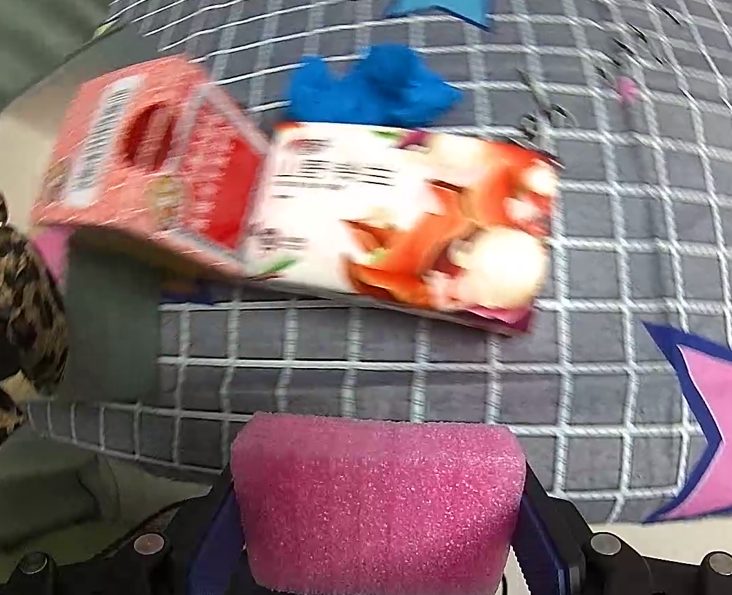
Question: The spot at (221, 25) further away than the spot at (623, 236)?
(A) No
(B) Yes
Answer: (B) Yes

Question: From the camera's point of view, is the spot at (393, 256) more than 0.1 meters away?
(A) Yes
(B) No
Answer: (A) Yes

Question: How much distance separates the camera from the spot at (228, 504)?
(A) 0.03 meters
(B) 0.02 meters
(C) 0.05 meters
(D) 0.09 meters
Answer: (D) 0.09 meters

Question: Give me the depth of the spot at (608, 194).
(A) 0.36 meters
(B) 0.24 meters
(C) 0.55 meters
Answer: (B) 0.24 meters

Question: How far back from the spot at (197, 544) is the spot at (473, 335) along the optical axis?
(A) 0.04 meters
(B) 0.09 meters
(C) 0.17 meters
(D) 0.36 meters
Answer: (C) 0.17 meters

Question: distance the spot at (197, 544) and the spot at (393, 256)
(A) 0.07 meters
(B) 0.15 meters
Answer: (B) 0.15 meters

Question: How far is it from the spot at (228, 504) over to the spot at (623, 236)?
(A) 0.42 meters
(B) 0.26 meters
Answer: (B) 0.26 meters

